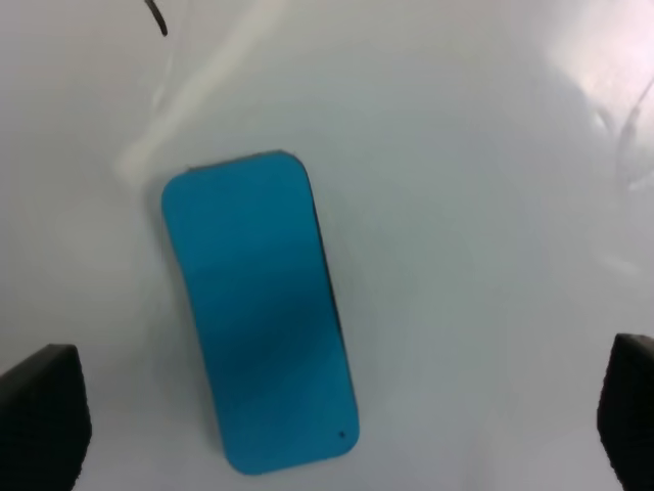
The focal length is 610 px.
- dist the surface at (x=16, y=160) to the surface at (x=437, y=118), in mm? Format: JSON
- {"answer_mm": 142}
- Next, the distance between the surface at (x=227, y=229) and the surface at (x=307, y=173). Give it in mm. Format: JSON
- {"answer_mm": 33}
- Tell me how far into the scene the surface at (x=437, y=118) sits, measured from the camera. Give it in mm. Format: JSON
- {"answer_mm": 211}
